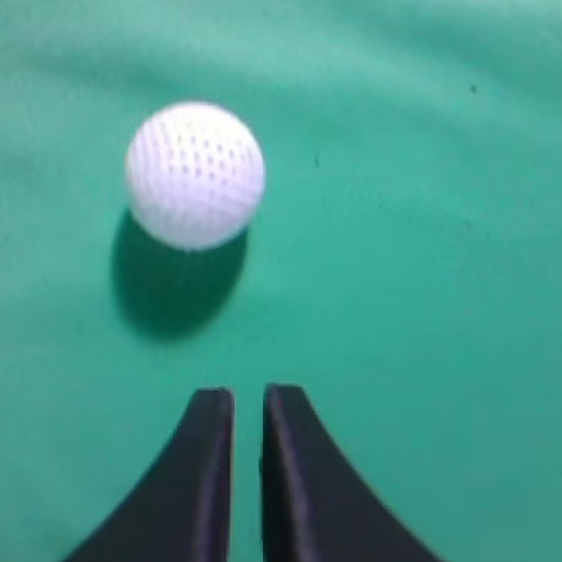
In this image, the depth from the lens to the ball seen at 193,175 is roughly 7.6 in.
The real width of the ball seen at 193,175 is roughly 1.5 in.
